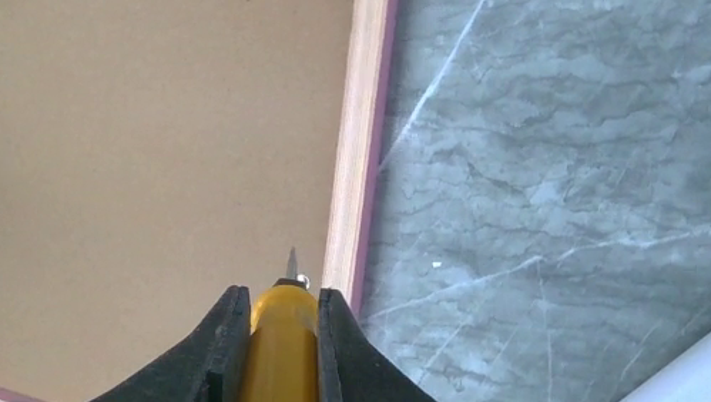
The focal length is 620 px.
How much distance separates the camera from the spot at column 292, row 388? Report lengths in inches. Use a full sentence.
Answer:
The spot at column 292, row 388 sits 4.1 in from the camera.
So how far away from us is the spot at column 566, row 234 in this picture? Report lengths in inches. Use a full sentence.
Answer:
From where the picture was taken, the spot at column 566, row 234 is about 11.1 in away.
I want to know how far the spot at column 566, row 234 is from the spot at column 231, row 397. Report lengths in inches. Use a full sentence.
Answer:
The 3D distance between the spot at column 566, row 234 and the spot at column 231, row 397 comes to 8.7 in.
